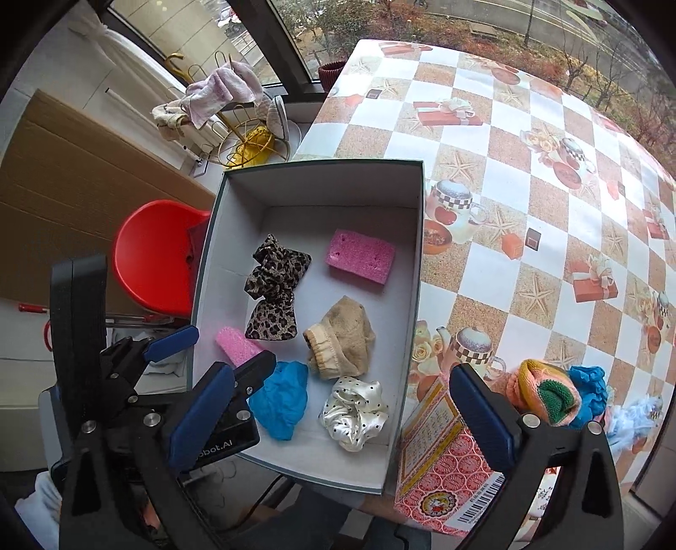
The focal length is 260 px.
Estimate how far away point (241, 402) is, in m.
0.123
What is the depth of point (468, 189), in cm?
27.1
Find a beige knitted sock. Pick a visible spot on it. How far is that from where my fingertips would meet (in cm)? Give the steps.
Where the fingertips would meet: pixel (342, 361), depth ≈ 12.9 cm
Beige knitted sock: pixel (339, 340), depth ≈ 24.7 cm
Ahead = object depth − fingertip depth = 24.7 − 12.9 = 11.8 cm
Right of the fingertips ≈ -0.3 cm
Down from the fingertips ≈ 1.3 cm
Distance = √(ahead² + right² + down²) = √(11.8² + (-0.3)² + 1.3²) = 11.9 cm
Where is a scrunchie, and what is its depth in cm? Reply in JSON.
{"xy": [362, 415], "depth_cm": 21.7}
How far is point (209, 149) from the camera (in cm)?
108.8
